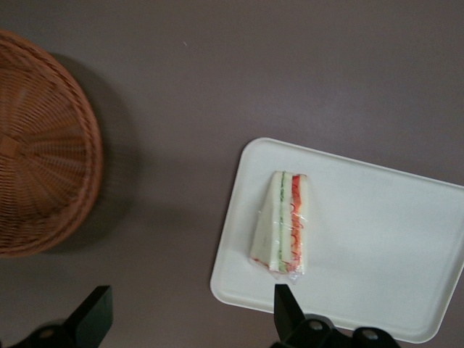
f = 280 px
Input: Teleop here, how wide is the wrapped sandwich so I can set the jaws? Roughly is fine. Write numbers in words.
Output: three inches
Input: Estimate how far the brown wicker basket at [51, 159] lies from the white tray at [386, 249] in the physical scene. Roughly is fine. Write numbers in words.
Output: twenty inches
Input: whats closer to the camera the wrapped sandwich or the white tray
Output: the wrapped sandwich
